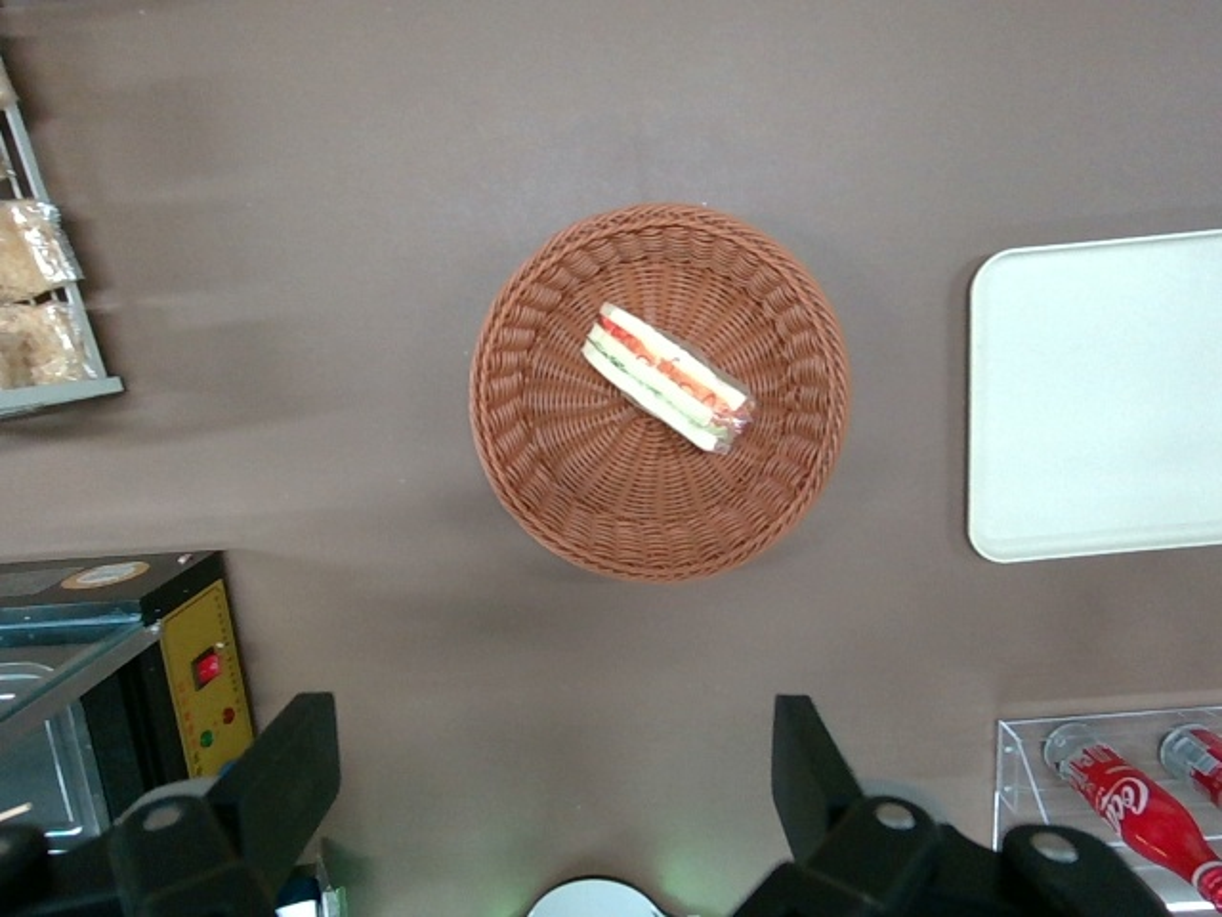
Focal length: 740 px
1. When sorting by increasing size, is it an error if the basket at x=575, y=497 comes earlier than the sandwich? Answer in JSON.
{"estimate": "yes"}
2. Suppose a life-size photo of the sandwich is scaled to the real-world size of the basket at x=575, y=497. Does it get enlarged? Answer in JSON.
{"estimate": "yes"}
